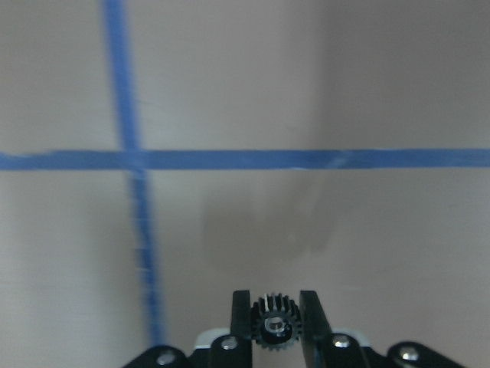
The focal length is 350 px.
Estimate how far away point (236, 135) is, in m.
0.189
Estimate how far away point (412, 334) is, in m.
0.227
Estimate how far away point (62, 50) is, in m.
0.174
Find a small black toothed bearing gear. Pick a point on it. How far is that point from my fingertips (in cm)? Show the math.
Where the fingertips would meet: at (274, 312), depth ~ 16.0 cm
Small black toothed bearing gear: at (276, 320), depth ~ 13.9 cm
Ahead = object depth - fingertip depth = 13.9 - 16.0 = -2.1 cm
Right of the fingertips ~ -0.1 cm
Down from the fingertips ~ -0.5 cm
Straight-line distance = sqrt(ahead**2 + right**2 + down**2) = sqrt((-2.1)**2 + (-0.1)**2 + (-0.5)**2) = 2.2 cm
